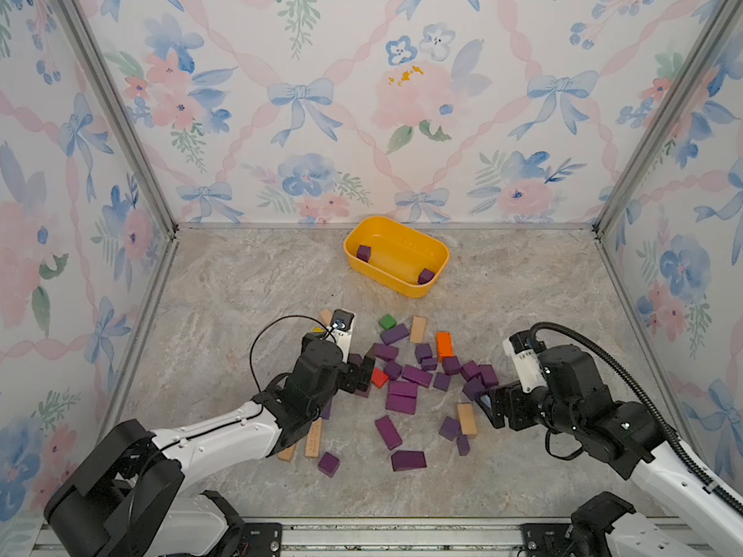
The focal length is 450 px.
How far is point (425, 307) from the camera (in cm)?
107.2
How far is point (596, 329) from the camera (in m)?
1.032
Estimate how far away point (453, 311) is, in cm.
106.5
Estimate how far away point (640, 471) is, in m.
0.529
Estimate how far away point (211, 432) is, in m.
0.528
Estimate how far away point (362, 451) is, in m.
0.860
